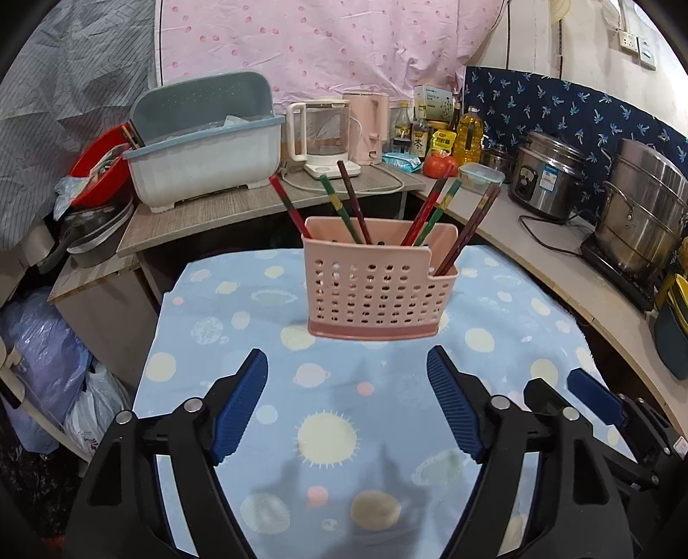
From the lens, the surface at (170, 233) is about 455 mm away.
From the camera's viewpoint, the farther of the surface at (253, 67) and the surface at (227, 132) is the surface at (253, 67).
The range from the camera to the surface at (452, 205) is 659 mm.
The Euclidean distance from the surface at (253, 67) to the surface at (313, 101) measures 279 mm.
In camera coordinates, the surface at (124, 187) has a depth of 523 mm.
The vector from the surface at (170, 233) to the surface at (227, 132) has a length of 247 mm.
